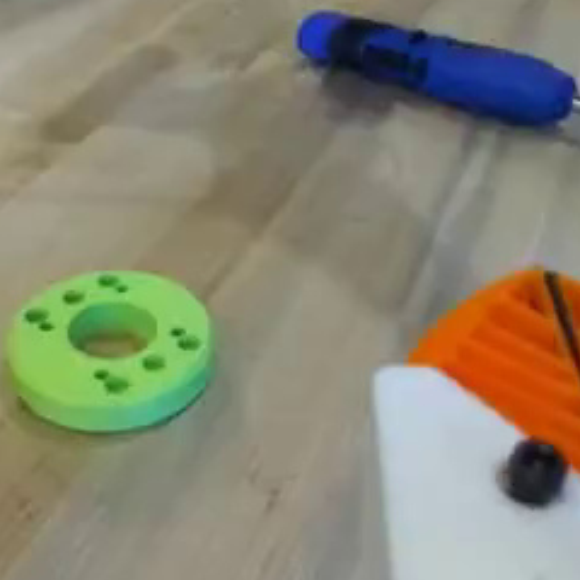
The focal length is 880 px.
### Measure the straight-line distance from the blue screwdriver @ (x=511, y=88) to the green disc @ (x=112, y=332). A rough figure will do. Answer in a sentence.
Going straight from the blue screwdriver @ (x=511, y=88) to the green disc @ (x=112, y=332) covers 13 inches.

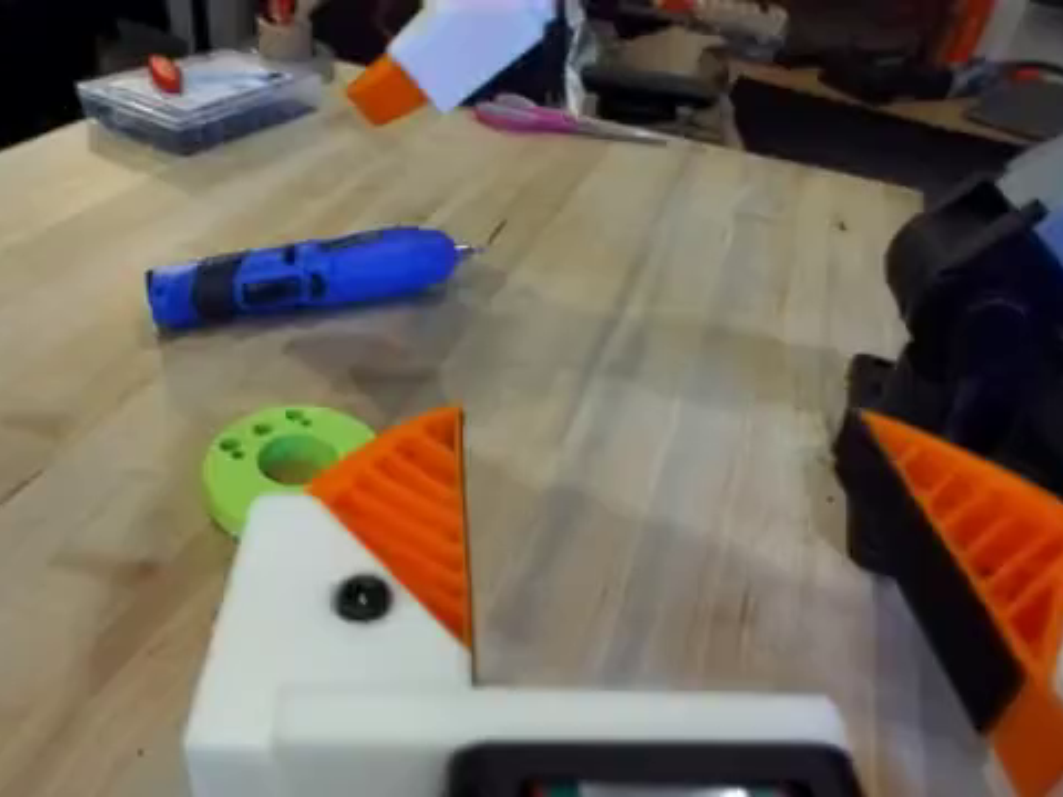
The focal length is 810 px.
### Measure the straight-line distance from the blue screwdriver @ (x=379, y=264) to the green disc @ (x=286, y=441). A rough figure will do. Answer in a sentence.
Going straight from the blue screwdriver @ (x=379, y=264) to the green disc @ (x=286, y=441) covers 7 inches.

